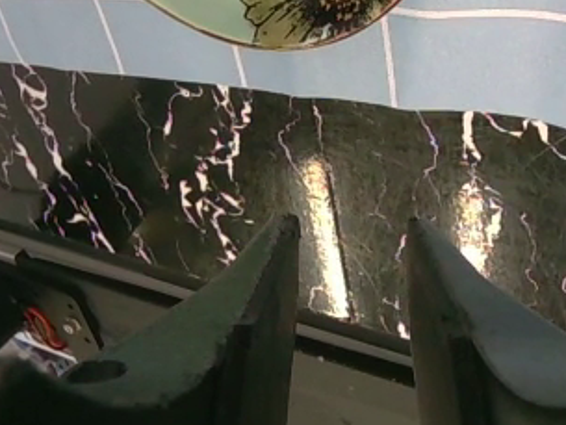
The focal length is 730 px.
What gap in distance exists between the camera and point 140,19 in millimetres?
369

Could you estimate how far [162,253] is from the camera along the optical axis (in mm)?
503

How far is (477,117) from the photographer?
30.0cm

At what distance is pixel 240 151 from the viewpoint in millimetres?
394

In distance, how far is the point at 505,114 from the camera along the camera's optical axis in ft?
0.952

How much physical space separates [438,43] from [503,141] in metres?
0.052

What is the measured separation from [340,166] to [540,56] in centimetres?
12.4

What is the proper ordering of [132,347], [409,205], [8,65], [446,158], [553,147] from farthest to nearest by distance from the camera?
[8,65] → [409,205] → [446,158] → [553,147] → [132,347]

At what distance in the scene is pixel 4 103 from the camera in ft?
1.594

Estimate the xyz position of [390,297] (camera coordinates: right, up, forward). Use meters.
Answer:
(0.060, -0.047, 0.407)

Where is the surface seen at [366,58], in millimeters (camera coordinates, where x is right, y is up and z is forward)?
(36, 67, 309)

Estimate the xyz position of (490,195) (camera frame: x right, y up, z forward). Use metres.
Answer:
(0.094, 0.007, 0.323)

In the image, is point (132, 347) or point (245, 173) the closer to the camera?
point (132, 347)

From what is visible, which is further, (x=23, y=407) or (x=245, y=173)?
(x=245, y=173)

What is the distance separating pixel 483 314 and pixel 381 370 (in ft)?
1.235

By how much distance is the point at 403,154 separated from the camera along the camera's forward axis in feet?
1.101

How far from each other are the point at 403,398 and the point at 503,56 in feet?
0.835

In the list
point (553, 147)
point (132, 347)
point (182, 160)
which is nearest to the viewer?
point (132, 347)

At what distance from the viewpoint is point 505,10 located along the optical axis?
0.260 m

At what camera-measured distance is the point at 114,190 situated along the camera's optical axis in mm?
484

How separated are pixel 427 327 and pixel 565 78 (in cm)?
19.9

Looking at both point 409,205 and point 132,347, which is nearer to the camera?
point 132,347

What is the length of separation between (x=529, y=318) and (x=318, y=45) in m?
0.214
